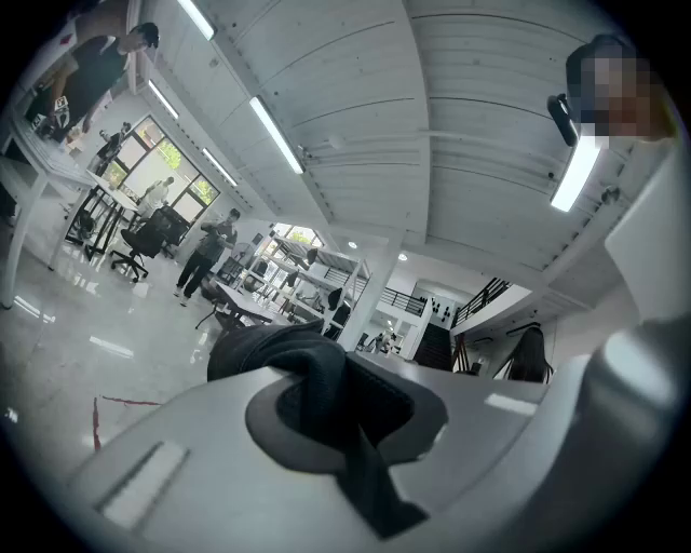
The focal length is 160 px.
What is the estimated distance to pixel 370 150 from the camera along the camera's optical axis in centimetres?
169.8

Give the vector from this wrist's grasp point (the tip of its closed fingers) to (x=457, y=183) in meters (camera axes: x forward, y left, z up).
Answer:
(1.366, -1.319, 1.083)

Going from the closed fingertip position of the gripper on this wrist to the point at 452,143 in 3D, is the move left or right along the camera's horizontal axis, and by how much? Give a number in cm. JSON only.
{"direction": "right", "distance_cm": 108.5}

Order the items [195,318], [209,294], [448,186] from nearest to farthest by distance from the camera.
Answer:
[448,186]
[195,318]
[209,294]

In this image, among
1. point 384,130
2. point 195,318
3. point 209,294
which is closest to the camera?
point 384,130

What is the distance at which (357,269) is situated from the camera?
203.3 cm

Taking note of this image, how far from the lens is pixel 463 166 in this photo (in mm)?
1277

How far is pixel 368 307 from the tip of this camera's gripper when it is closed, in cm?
219.2

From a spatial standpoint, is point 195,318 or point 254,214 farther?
point 254,214

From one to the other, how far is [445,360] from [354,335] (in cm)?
462.4

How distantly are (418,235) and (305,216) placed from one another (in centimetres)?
274.2

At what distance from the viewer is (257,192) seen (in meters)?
3.687

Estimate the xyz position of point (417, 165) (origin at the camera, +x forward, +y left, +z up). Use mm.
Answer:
(1577, -888, 1246)

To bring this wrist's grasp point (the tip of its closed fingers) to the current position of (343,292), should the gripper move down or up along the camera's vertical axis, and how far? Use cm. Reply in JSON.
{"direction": "down", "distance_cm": 17.3}

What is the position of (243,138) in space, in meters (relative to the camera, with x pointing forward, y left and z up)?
(2.309, 1.862, 2.591)

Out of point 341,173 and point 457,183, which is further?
point 341,173

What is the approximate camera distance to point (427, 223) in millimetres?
2042

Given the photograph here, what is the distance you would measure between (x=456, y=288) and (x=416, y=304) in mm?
2371

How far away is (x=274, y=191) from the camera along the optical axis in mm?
3617

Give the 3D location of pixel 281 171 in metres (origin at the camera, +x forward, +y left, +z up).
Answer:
(2.818, 1.175, 2.034)

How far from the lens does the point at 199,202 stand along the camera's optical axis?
12.773ft

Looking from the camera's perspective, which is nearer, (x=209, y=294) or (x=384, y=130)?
(x=384, y=130)

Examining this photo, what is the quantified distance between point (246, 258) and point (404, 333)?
7.585 m

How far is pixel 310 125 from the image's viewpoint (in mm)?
1684

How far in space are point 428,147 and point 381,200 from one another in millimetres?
1190

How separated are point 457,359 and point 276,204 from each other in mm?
7643

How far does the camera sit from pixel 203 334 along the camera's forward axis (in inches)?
66.99
